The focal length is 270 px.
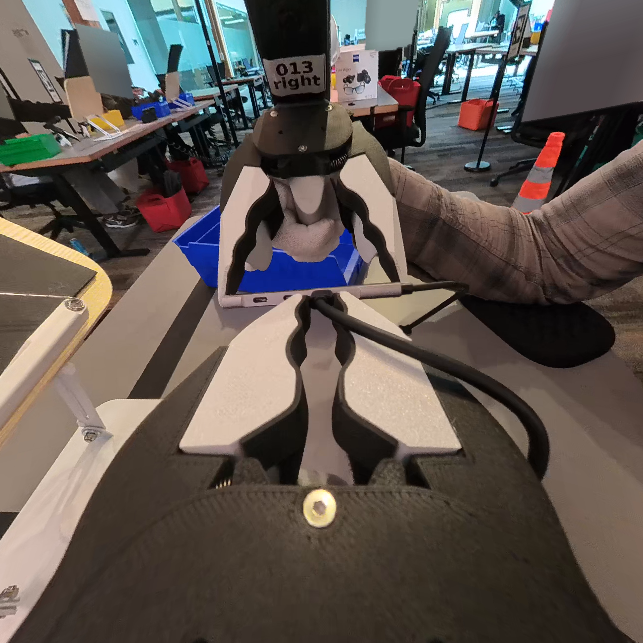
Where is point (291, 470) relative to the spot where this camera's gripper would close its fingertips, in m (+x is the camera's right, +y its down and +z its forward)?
(-0.031, 0.163, 0.134)

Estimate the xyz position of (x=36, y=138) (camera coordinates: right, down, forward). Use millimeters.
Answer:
(-1720, -1106, 1627)

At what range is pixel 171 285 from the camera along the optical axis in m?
0.53

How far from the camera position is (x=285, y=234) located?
22.9cm

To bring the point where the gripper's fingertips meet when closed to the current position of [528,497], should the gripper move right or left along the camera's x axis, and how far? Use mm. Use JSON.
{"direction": "right", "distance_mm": 41}

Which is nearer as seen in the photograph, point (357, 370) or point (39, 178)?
point (357, 370)

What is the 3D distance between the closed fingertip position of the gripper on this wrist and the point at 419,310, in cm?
31.1

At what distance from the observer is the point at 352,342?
0.10 m

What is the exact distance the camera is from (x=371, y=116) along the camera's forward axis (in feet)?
4.74

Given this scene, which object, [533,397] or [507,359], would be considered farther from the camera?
[507,359]

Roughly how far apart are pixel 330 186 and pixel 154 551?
22.7cm

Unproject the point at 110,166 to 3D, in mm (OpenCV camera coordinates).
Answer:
(-1440, -1056, 1843)

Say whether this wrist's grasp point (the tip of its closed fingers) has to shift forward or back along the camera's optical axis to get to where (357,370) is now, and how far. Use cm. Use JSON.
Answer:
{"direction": "back", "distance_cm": 5.9}

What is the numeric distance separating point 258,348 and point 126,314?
1.679 ft

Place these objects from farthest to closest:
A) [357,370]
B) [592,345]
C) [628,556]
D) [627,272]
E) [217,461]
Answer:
[592,345] > [627,272] > [628,556] > [357,370] > [217,461]

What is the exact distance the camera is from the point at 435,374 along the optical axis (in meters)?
0.08

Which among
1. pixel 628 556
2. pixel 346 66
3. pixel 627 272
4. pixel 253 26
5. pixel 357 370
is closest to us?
pixel 357 370

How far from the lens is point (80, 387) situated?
0.26 metres

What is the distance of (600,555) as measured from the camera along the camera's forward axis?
8.29 inches

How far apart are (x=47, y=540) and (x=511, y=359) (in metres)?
0.53

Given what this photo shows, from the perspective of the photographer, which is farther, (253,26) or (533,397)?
(533,397)

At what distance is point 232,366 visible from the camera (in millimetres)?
85

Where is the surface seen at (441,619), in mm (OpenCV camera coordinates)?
(17, 42, 38)

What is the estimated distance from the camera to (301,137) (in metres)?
0.19

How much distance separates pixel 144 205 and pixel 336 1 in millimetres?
4921

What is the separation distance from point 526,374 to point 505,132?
14.713 feet

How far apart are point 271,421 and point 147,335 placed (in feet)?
1.52
